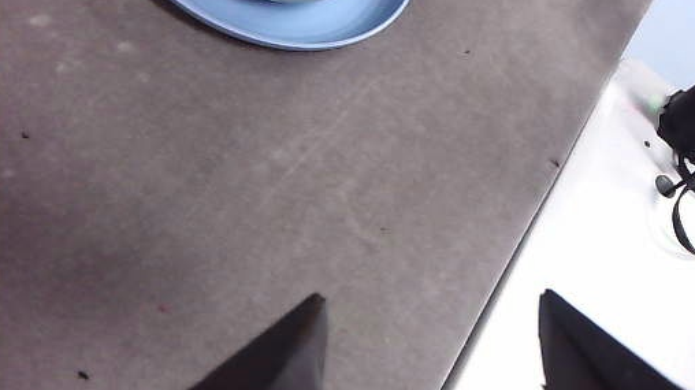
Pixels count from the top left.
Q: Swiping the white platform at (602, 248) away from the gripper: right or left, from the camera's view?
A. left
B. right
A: B
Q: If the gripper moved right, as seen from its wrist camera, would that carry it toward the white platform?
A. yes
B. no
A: A
